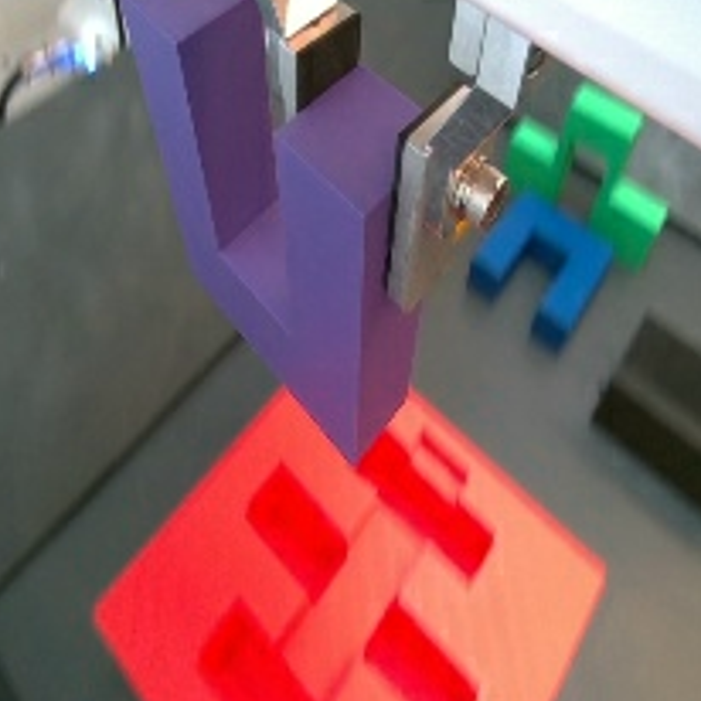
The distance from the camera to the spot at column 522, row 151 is 57.0 cm.
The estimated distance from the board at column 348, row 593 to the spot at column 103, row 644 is 17.6 cm.
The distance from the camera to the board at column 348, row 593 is 34.6 cm.
